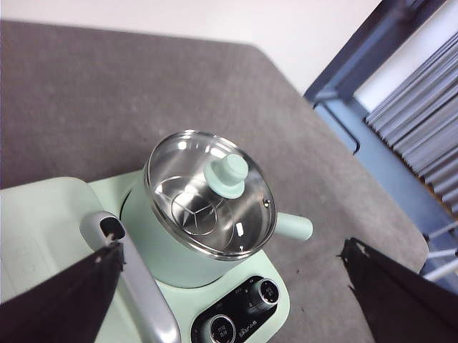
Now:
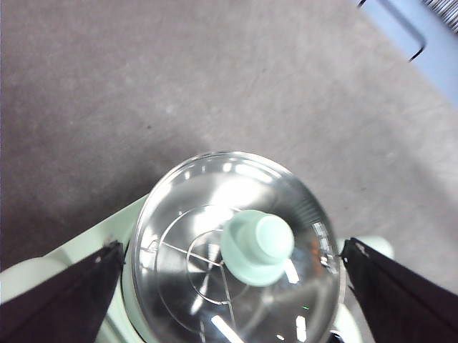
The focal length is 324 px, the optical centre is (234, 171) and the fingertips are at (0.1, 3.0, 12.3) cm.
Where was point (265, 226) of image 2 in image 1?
[233, 159]
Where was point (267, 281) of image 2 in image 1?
[232, 195]
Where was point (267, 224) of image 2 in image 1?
[234, 159]
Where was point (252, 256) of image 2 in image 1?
[224, 177]
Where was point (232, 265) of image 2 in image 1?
[213, 184]
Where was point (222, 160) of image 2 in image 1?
[204, 141]
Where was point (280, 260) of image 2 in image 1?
[241, 179]
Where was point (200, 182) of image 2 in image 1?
[188, 157]
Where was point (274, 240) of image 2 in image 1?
[238, 167]
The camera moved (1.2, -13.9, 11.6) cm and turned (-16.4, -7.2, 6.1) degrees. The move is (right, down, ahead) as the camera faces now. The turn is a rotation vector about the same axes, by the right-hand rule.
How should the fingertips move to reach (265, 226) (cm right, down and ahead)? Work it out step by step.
In image 1: (233, 159)
Lens distortion: small
Corrected for the turn = (233, 159) rotated by (16.4, 7.2, -6.1) degrees = (269, 60)
Shift in y = 60 − 226 = -166 px
Pixels from centre = 60 − 171 = -111 px
Depth = (focal length × move down − pixels from centre × move ahead) ÷ shift = (324 × (-13.9) − (-111) × 11.6) ÷ (-166) = (-4503.6 − (-1287.6)) ÷ (-166) = -3216 ÷ (-166) = 19.4 cm
Right of the camera = (x − centre x) × depth ÷ focal length = (265 − 234) × 19.4 ÷ 324 = 1.9 cm
Down from the camera = (y − centre y) × depth ÷ focal length = (226 − 171) × 19.4 ÷ 324 = 3.3 cm
From the fingertips = (right, down, depth) − fingertips = (1.9, 3.3, 19.4) − (0.1, 3.0, 12.3) = (1.8, 0.3, 7.1) cm
Between the fingers? no
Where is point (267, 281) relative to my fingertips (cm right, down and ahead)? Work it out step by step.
In image 1: (232, 195)
Lens distortion: small
Corrected for the turn = (232, 195) rotated by (16.4, 7.2, -6.1) degrees = (271, 99)
Shift in y = 99 − 281 = -182 px
Pixels from centre = 99 − 171 = -72 px
Depth = (focal length × move down − pixels from centre × move ahead) ÷ shift = (324 × (-13.9) − (-72) × 11.6) ÷ (-182) = (-4503.6 − (-835.2)) ÷ (-182) = -3668.4 ÷ (-182) = 20.2 cm
Right of the camera = (x − centre x) × depth ÷ focal length = (267 − 234) × 20.2 ÷ 324 = 2.1 cm
Down from the camera = (y − centre y) × depth ÷ focal length = (281 − 171) × 20.2 ÷ 324 = 6.9 cm
From the fingertips = (right, down, depth) − fingertips = (2.1, 6.9, 20.2) − (0.1, 3.0, 12.3) = (2.0, 3.9, 7.9) cm
Between the fingers? no
